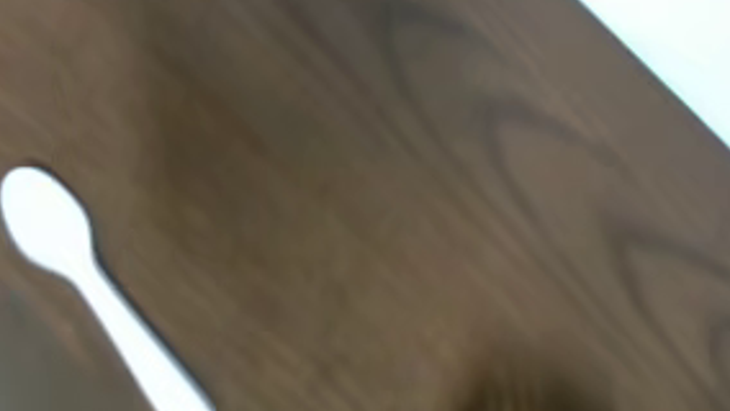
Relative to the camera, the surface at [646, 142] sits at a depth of 55.3cm.
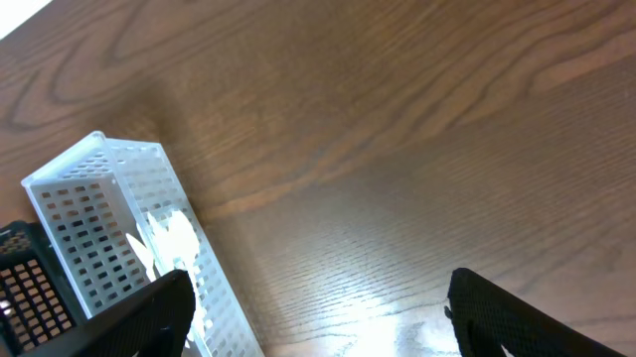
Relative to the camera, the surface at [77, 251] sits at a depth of 35.5cm.
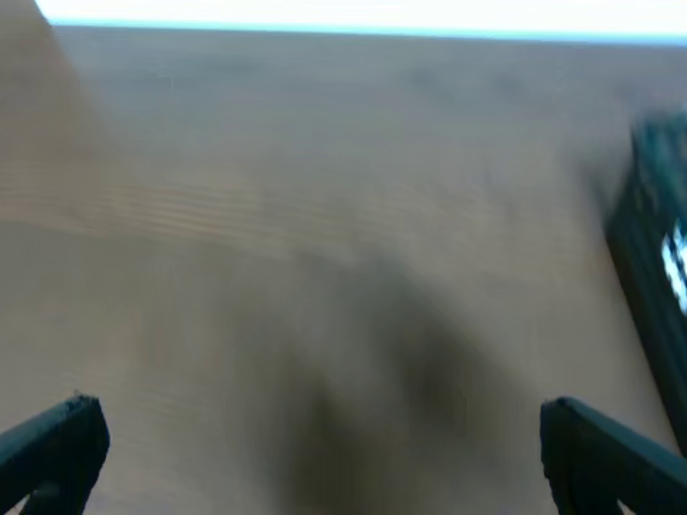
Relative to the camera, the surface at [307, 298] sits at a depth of 32.9cm.
